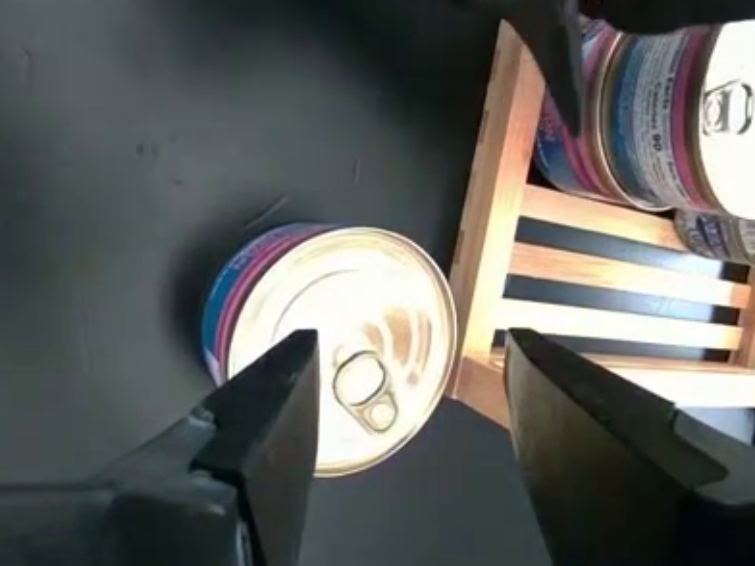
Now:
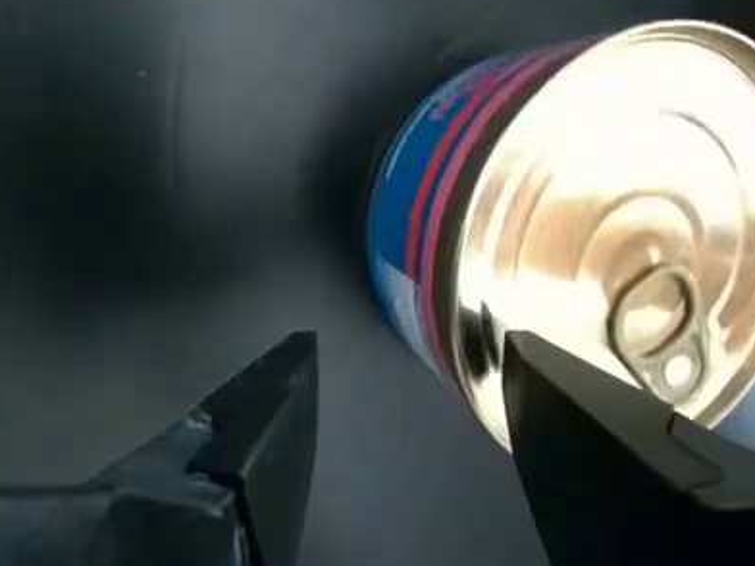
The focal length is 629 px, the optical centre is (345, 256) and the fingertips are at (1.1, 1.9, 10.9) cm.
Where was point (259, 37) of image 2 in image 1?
[134, 219]
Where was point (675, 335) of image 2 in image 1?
[376, 393]
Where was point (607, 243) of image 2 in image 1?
[332, 339]
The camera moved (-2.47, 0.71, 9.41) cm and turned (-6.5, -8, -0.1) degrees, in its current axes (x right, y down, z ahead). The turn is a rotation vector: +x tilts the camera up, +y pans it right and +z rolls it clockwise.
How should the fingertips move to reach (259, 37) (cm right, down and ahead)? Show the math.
Same point in image 1: (134, 219)
Lens distortion: small
Without the rotation = (134, 219) rotated by (6.5, 8, 0.1) degrees = (226, 149)
Shift in y = 149 - 37 = 112 px
Pixels from centre = 149 - 256 = -107 px
Depth = (focal length * move down - pixels from centre * move ahead) / shift = (629 * 0.71 - (-107) * 9.41) / 112 = (446.59 - (-1006.87)) / 112 = 1453.46 / 112 = 13.0 cm
Right of the camera = (x - centre x) * depth / focal length = (259 - 345) * 13.0 / 629 = -1.8 cm
Down from the camera = (y - centre y) * depth / focal length = (37 - 256) * 13.0 / 629 = -4.5 cm
From the fingertips = (right, down, depth) - fingertips = (-1.8, -4.5, 13.0) - (1.1, 1.9, 10.9) = (-2.9, -6.4, 2.1) cm
Between the fingers? no
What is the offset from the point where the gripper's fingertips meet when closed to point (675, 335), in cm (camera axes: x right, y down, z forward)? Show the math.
Same point in image 1: (376, 393)
Lens distortion: small
Without the rotation = (376, 393) rotated by (6.5, 8, 0.1) degrees = (464, 321)
Shift in x = 464 - 675 = -211 px
Pixels from centre = 464 - 345 = 119 px
Depth = (focal length * move right - pixels from centre * move ahead) / shift = (629 * (-2.47) - 119 * 9.41) / (-211) = (-1553.63 - 1119.79) / (-211) = -2673.42 / (-211) = 12.7 cm
Right of the camera = (x - centre x) * depth / focal length = (675 - 345) * 12.7 / 629 = 6.7 cm
Down from the camera = (y - centre y) * depth / focal length = (335 - 256) * 12.7 / 629 = 1.6 cm
From the fingertips = (right, down, depth) - fingertips = (6.7, 1.6, 12.7) - (1.1, 1.9, 10.9) = (5.6, -0.3, 1.8) cm
Between the fingers? no
